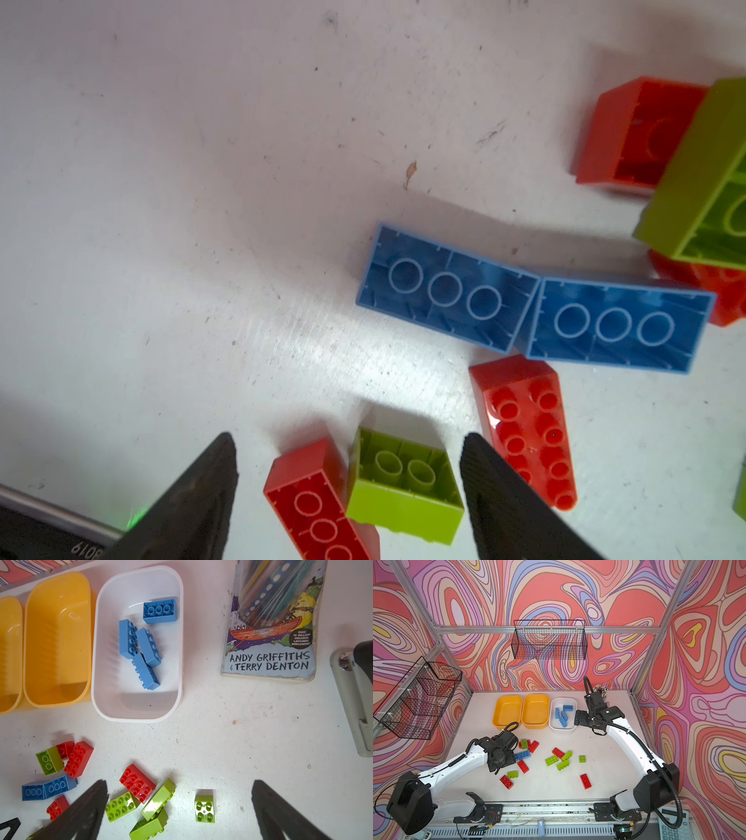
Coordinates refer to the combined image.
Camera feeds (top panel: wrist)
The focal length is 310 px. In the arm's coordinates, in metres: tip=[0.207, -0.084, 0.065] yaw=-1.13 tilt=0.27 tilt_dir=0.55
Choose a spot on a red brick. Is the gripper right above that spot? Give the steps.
Red brick: pixel (319, 504)
Where the gripper would land: (350, 360)
Error right in the picture ≈ -0.014 m
Error up in the picture ≈ -0.058 m
Picture right, in the arm's axes = (cos(yaw), sin(yaw)) = (cos(-1.13), sin(-1.13)) = (0.427, -0.904)
Picture up, in the arm's axes = (-sin(yaw), cos(yaw)) = (0.904, 0.427)
Move = error right · picture right + error up · picture up = -0.014 · (0.427, -0.904) + (-0.058) · (0.904, 0.427) = (-0.058, -0.012) m
Target = tip + move = (0.207, -0.084) + (-0.058, -0.012) = (0.149, -0.096) m
Distance to move = √((-0.058)² + (-0.012)²) = 0.059 m
Lined up (within 0.02 m)? 0.059 ≥ 0.02, so no
